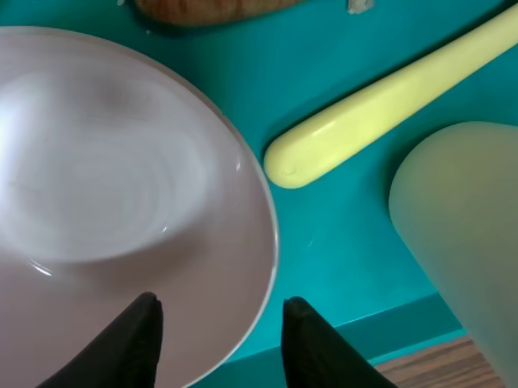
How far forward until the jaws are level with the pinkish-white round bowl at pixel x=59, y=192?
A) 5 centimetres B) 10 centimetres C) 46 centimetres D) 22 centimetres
A) 5 centimetres
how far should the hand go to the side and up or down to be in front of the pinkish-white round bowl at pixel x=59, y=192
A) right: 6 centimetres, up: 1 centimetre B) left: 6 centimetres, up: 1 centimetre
B) left: 6 centimetres, up: 1 centimetre
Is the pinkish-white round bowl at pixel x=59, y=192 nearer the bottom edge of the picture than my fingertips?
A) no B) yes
A) no
